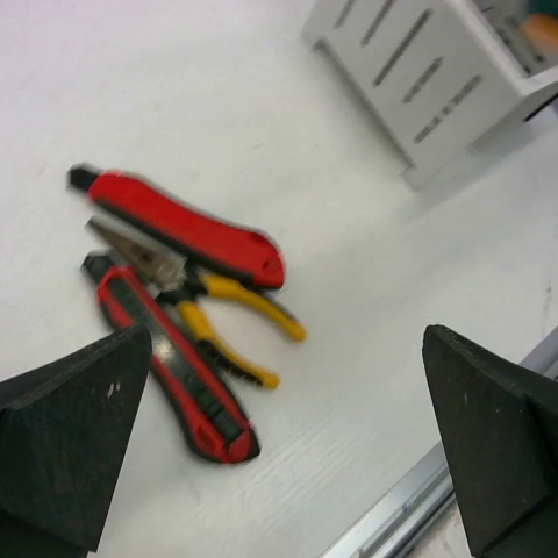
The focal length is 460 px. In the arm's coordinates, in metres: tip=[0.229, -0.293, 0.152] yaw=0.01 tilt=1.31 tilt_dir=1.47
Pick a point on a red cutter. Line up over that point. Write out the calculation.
Red cutter: at (185, 228)
Where the gripper would land: (207, 399)
Gap right in the image ≈ -0.024 m
Gap up in the image ≈ 0.109 m
Image right, in the arm's axes = (cos(yaw), sin(yaw)) = (cos(0.01), sin(0.01)) = (1.000, 0.010)
Image up, in the arm's axes = (-sin(yaw), cos(yaw)) = (-0.010, 1.000)
Move = gap right × image right + gap up × image up = -0.024 × (1.000, 0.010) + 0.109 × (-0.010, 1.000) = (-0.025, 0.109) m
Goal = tip + move = (0.229, -0.293) + (-0.025, 0.109) = (0.204, -0.184) m
Distance to move = √((-0.025)² + 0.109²) = 0.112 m
Lined up before moving (within 0.02 m)? 0.112 ≥ 0.02, so no
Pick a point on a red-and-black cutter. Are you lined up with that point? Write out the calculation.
Red-and-black cutter: at (171, 372)
Where the gripper would land: (207, 399)
Gap right in the image ≈ -0.023 m
Gap up in the image ≈ 0.014 m
Image right, in the arm's axes = (cos(yaw), sin(yaw)) = (cos(0.01), sin(0.01)) = (1.000, 0.010)
Image up, in the arm's axes = (-sin(yaw), cos(yaw)) = (-0.010, 1.000)
Move = gap right × image right + gap up × image up = -0.023 × (1.000, 0.010) + 0.014 × (-0.010, 1.000) = (-0.023, 0.014) m
Goal = tip + move = (0.229, -0.293) + (-0.023, 0.014) = (0.206, -0.279) m
Distance to move = √((-0.023)² + 0.014²) = 0.027 m
Lined up (within 0.02 m)? 0.027 ≥ 0.02, so no
